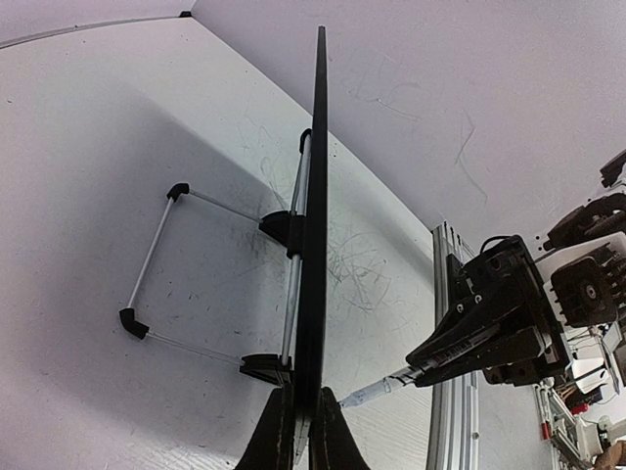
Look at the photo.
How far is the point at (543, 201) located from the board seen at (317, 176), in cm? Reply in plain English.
The point at (543, 201) and the board seen at (317, 176) are 73.4 centimetres apart.
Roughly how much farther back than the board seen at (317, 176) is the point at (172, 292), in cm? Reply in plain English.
The front-to-back separation from the board seen at (317, 176) back to the point at (172, 292) is 15.7 centimetres.
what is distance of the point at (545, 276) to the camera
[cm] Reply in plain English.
From where the picture was taken, the point at (545, 276) is about 17.5 centimetres away.
